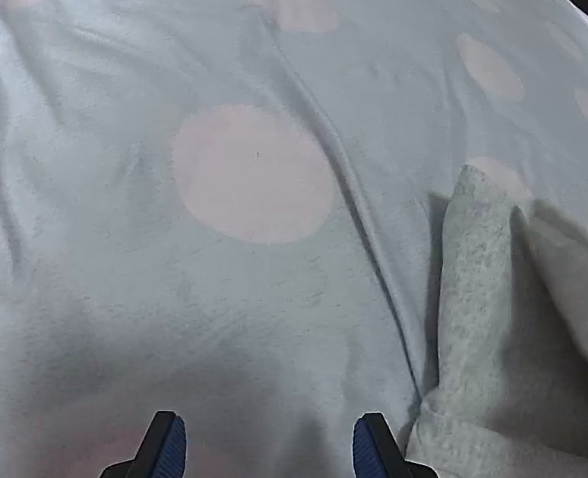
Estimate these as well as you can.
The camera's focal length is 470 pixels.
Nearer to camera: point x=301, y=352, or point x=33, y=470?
Point x=33, y=470, I think.
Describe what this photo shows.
A pale grey-blue sheet with a printed design and a few wrinkles fills most of the view. A folded or bunched piece of light grey fabric lies at the lower right. The dark tips of a gripper poke in from the bottom edge.
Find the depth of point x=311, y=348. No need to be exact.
Close to 17 cm.
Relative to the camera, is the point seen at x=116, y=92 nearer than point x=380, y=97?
Yes
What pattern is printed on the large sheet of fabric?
Pale pink polka dots
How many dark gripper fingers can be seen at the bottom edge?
Two
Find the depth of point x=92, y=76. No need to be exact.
About 19 cm.
